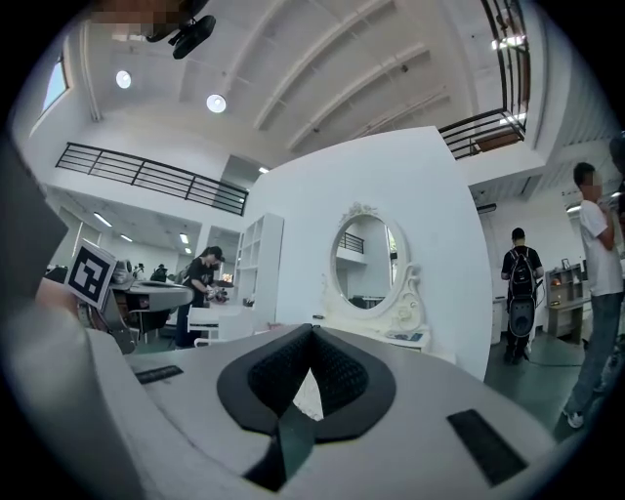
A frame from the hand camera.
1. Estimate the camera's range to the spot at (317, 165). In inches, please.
Approximately 58.0 in.
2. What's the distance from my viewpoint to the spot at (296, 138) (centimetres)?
Approximately 431.9 cm.
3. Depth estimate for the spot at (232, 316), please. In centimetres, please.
Approximately 117.4 cm.
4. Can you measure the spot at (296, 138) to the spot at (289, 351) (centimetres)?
Approximately 576.5 cm.
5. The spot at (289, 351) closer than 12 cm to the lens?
Yes.
